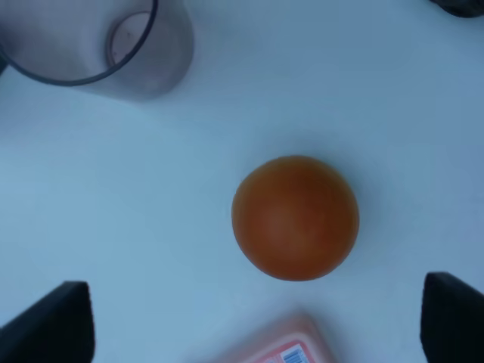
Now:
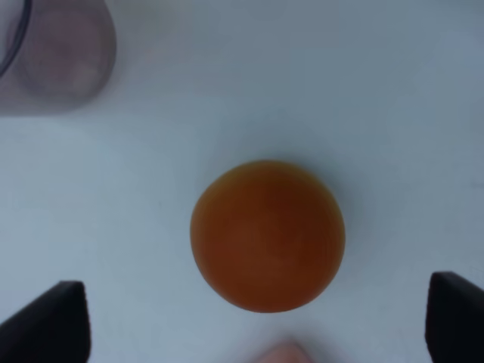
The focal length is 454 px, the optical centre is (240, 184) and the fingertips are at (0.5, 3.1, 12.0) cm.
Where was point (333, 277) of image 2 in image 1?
[345, 257]
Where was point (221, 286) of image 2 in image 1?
[253, 254]
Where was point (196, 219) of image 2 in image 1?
[238, 199]
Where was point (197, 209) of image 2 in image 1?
[239, 191]
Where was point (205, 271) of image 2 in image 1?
[241, 241]
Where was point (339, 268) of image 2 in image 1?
[349, 250]
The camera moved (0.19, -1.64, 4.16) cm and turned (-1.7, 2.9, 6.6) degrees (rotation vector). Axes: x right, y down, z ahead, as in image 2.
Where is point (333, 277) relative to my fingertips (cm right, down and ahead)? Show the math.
Same point in image 1: (345, 257)
Lens distortion: small
With the camera's turn undone = (345, 257) rotated by (1.7, -2.9, -6.6) degrees = (328, 232)
Disparity in y = 232 - 277 = -45 px
Pixels from centre = 232 - 184 = 48 px
Depth = (focal length × move down - pixels from centre × move ahead) / disparity = (454 × (-1.64) - 48 × 4.16) / (-45) = (-744.56 - 199.68) / (-45) = -944.24 / (-45) = 21.0 cm
Right of the camera = (x - centre x) × depth / focal length = (333 - 240) × 21.0 / 454 = 4.3 cm
Down from the camera = (y - centre y) × depth / focal length = (277 - 184) × 21.0 / 454 = 4.3 cm
From the fingertips = (right, down, depth) - fingertips = (4.3, 4.3, 21.0) - (0.5, 3.1, 12.0) = (3.8, 1.2, 9.0) cm
Between the fingers? no
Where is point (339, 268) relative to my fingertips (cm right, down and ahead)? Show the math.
Same point in image 1: (349, 250)
Lens distortion: small
With the camera's turn undone = (349, 250) rotated by (1.7, -2.9, -6.6) degrees = (331, 224)
Disparity in y = 224 - 268 = -44 px
Pixels from centre = 224 - 184 = 40 px
Depth = (focal length × move down - pixels from centre × move ahead) / disparity = (454 × (-1.64) - 40 × 4.16) / (-44) = (-744.56 - 166.4) / (-44) = -910.96 / (-44) = 20.7 cm
Right of the camera = (x - centre x) × depth / focal length = (339 - 240) × 20.7 / 454 = 4.5 cm
Down from the camera = (y - centre y) × depth / focal length = (268 - 184) × 20.7 / 454 = 3.8 cm
From the fingertips = (right, down, depth) - fingertips = (4.5, 3.8, 20.7) - (0.5, 3.1, 12.0) = (4.0, 0.7, 8.7) cm
Between the fingers? no
